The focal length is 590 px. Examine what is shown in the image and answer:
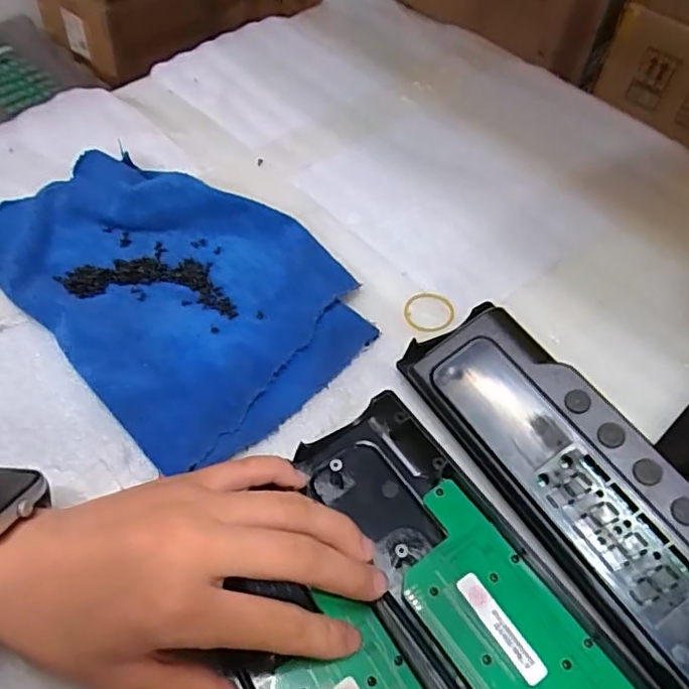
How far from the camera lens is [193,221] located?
390 millimetres

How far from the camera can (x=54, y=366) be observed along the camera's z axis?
0.34 metres

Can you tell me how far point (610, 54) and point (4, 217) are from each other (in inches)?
35.06

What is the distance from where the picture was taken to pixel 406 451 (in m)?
0.31

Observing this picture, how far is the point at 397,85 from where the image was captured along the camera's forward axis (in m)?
0.51

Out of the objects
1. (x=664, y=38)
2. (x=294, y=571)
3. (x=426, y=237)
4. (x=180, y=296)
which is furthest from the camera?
(x=664, y=38)

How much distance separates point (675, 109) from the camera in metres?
0.88

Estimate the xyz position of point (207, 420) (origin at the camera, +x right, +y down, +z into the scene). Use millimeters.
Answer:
(-74, 41, 316)

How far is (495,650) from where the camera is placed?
0.25 m

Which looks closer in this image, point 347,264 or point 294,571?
point 294,571

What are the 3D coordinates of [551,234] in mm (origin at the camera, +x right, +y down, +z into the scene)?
(140, -75, 401)

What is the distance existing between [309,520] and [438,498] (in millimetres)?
76

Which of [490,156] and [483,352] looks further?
[490,156]

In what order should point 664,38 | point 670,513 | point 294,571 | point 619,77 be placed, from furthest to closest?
point 619,77
point 664,38
point 670,513
point 294,571

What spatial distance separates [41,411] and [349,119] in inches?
12.34

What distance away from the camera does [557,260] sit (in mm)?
392

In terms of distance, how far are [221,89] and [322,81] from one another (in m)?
0.09

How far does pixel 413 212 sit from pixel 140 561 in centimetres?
28.8

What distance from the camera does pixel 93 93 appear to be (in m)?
0.47

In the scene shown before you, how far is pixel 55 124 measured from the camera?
1.472 ft

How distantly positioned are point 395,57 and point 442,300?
0.30m

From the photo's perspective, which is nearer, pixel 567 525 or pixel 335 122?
pixel 567 525

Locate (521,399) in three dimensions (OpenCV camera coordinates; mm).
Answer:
(89, 28, 297)
